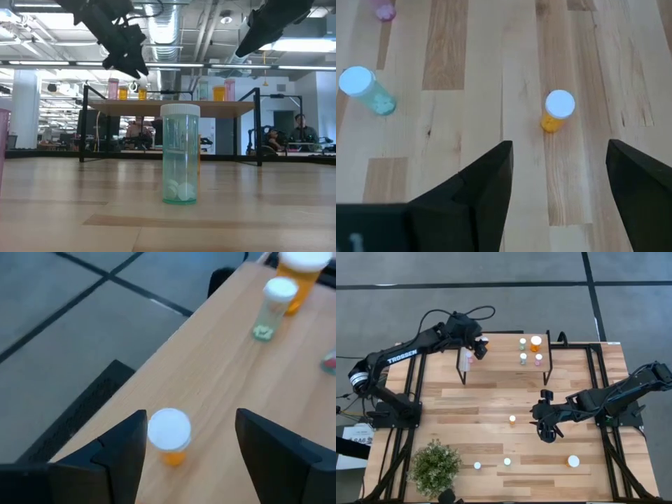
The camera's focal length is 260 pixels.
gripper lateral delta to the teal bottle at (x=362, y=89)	0.161 metres left
